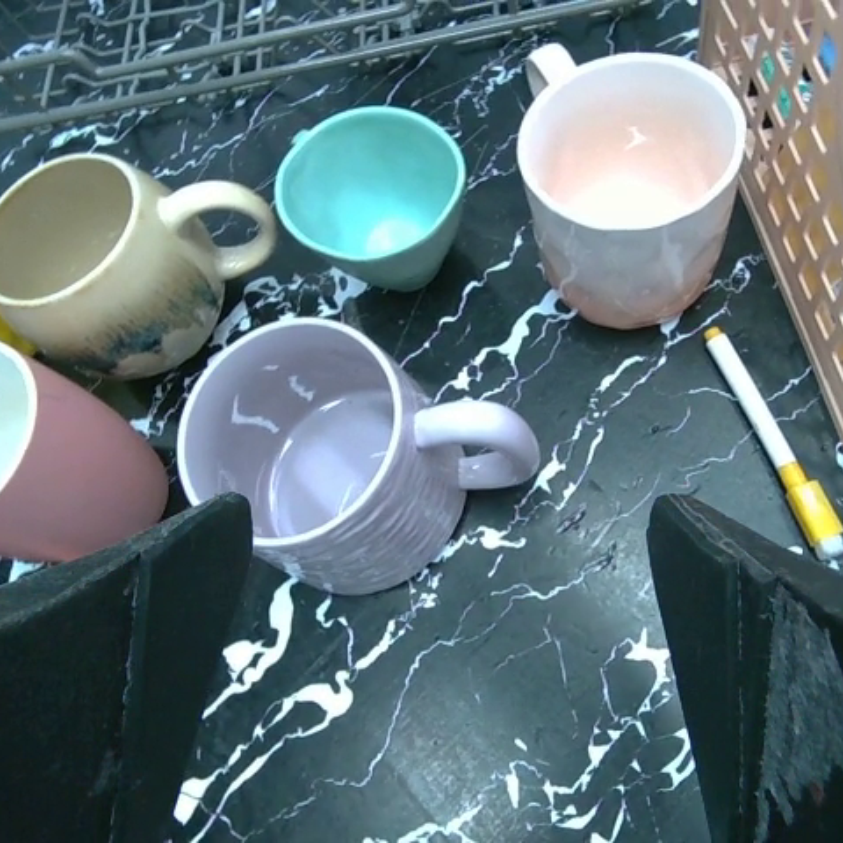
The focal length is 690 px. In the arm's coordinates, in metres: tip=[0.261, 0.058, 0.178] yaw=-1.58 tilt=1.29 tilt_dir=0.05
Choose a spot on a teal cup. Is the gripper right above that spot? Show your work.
Teal cup: at (371, 183)
Spot straight below the gripper: (533, 615)
Offset right in the picture ≈ -0.074 m
Offset up in the picture ≈ 0.220 m
Picture right, in the arm's axes = (cos(yaw), sin(yaw)) = (cos(-1.58), sin(-1.58)) = (-0.009, -1.000)
Picture up, in the arm's axes = (-sin(yaw), cos(yaw)) = (1.000, -0.009)
Move = offset right * picture right + offset up * picture up = -0.074 * (-0.009, -1.000) + 0.220 * (1.000, -0.009) = (0.221, 0.072) m
New position = tip + move = (0.261, 0.058) + (0.221, 0.072) = (0.482, 0.130) m
Distance to move = sqrt(0.221^2 + 0.072^2) = 0.232 m
Lined up (within 0.02 m)? 0.232 >= 0.02, so no
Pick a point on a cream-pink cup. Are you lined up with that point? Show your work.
Cream-pink cup: at (39, 475)
Spot straight below the gripper: (533, 615)
Offset right in the picture ≈ -0.176 m
Offset up in the picture ≈ 0.045 m
Picture right, in the arm's axes = (cos(yaw), sin(yaw)) = (cos(-1.58), sin(-1.58)) = (-0.009, -1.000)
Picture up, in the arm's axes = (-sin(yaw), cos(yaw)) = (1.000, -0.009)
Move = offset right * picture right + offset up * picture up = -0.176 * (-0.009, -1.000) + 0.045 * (1.000, -0.009) = (0.047, 0.176) m
New position = tip + move = (0.261, 0.058) + (0.047, 0.176) = (0.308, 0.234) m
Distance to move = sqrt(0.047^2 + 0.176^2) = 0.182 m
Lined up (within 0.02 m)? 0.182 >= 0.02, so no
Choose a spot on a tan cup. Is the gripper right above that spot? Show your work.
Tan cup: at (141, 302)
Spot straight below the gripper: (533, 615)
Offset right in the picture ≈ -0.167 m
Offset up in the picture ≈ 0.134 m
Picture right, in the arm's axes = (cos(yaw), sin(yaw)) = (cos(-1.58), sin(-1.58)) = (-0.009, -1.000)
Picture up, in the arm's axes = (-sin(yaw), cos(yaw)) = (1.000, -0.009)
Move = offset right * picture right + offset up * picture up = -0.167 * (-0.009, -1.000) + 0.134 * (1.000, -0.009) = (0.136, 0.166) m
New position = tip + move = (0.261, 0.058) + (0.136, 0.166) = (0.397, 0.224) m
Distance to move = sqrt(0.136^2 + 0.166^2) = 0.215 m
Lined up (within 0.02 m)? 0.215 >= 0.02, so no
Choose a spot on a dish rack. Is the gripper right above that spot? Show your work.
Dish rack: at (39, 62)
Spot straight below the gripper: (533, 615)
Offset right in the picture ≈ -0.229 m
Offset up in the picture ≈ 0.264 m
Picture right, in the arm's axes = (cos(yaw), sin(yaw)) = (cos(-1.58), sin(-1.58)) = (-0.009, -1.000)
Picture up, in the arm's axes = (-sin(yaw), cos(yaw)) = (1.000, -0.009)
Move = offset right * picture right + offset up * picture up = -0.229 * (-0.009, -1.000) + 0.264 * (1.000, -0.009) = (0.266, 0.227) m
New position = tip + move = (0.261, 0.058) + (0.266, 0.227) = (0.527, 0.285) m
Distance to move = sqrt(0.266^2 + 0.227^2) = 0.350 m
Lined up (within 0.02 m)? 0.350 >= 0.02, so no
